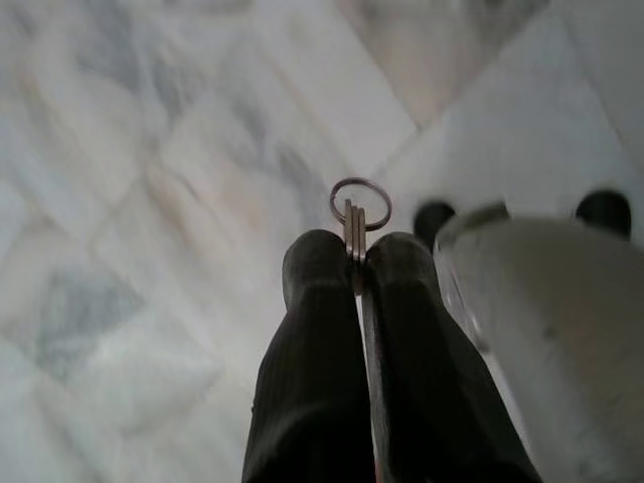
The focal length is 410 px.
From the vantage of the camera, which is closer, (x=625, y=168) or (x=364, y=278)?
(x=364, y=278)

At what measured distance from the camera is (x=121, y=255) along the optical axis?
2.383ft

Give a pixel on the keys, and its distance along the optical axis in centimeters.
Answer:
(354, 230), 10.3 centimeters

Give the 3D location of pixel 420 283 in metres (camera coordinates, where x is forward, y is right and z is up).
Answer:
(0.078, 0.018, -0.008)

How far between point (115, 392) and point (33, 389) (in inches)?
7.73

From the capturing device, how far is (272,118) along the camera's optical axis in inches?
25.31

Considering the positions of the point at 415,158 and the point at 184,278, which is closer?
the point at 415,158

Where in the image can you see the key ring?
(361,201)

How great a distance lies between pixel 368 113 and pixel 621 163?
0.363m

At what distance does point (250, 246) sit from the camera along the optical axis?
26.84 inches

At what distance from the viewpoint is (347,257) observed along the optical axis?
0.315ft

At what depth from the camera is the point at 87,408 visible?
2.660ft

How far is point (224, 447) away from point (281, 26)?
0.734m

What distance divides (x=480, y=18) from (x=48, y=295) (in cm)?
88.0

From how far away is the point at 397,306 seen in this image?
71 millimetres

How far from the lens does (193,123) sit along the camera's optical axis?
666 millimetres

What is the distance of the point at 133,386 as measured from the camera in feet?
2.537

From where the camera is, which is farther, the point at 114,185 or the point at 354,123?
the point at 114,185

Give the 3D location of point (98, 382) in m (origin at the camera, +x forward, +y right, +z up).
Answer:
(0.791, -0.445, -0.276)
